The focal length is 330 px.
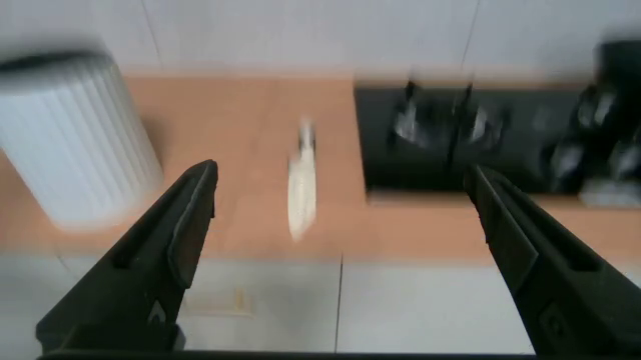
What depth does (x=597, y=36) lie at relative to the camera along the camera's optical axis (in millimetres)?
797

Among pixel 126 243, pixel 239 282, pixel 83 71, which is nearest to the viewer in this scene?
pixel 126 243

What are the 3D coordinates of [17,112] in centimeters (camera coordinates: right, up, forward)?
(-30.5, 6.8, 32.8)

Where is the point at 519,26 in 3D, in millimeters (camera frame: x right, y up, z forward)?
(488, 375, 790)

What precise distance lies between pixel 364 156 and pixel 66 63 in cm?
41.0

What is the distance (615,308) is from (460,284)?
0.47 m

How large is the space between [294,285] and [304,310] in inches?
3.97

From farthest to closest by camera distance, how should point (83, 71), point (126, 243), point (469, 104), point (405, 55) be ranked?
point (405, 55)
point (469, 104)
point (83, 71)
point (126, 243)

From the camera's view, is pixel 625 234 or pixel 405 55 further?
pixel 405 55

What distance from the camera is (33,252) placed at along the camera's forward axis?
41.9cm

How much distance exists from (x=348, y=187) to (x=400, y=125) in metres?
0.19

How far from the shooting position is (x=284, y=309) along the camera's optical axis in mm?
566

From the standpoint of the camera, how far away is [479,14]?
2.544 ft

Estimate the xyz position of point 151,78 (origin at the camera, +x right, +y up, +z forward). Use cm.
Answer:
(-40.8, 24.8, 79.4)

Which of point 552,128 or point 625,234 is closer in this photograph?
point 625,234

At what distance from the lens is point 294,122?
62.0 cm

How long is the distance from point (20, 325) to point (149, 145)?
475 mm

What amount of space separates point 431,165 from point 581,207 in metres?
0.21

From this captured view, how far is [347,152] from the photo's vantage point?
0.54 m

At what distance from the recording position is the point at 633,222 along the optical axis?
441 millimetres

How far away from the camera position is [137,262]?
0.252 ft

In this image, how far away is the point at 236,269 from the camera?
0.46 meters

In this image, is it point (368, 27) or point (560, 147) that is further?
point (368, 27)
